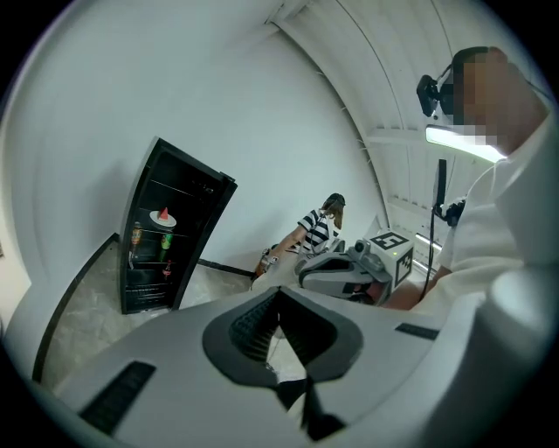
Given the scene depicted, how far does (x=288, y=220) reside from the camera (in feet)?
5.71

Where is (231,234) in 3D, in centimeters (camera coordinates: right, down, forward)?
(-55.1, 13.1, 146.5)

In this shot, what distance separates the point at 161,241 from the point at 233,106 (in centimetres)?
124.9

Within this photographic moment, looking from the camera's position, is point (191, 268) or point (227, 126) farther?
point (227, 126)

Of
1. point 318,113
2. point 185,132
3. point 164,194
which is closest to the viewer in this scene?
point 164,194

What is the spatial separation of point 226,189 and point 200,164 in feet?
0.57

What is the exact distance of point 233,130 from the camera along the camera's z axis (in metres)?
1.02

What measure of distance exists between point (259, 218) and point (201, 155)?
2.945 feet

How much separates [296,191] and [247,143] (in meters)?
0.79

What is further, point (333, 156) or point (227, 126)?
point (333, 156)

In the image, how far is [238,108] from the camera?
94.0 cm

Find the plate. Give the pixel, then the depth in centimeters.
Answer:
(169, 222), 62.7 centimeters

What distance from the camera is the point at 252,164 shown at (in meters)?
1.24

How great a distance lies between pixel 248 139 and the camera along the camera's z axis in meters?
1.11

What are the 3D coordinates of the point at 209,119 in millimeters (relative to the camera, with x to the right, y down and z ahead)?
(-611, -904, 886)

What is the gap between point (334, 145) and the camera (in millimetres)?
1551

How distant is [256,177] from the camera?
1.31m

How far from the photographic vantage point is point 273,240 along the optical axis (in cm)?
177.3
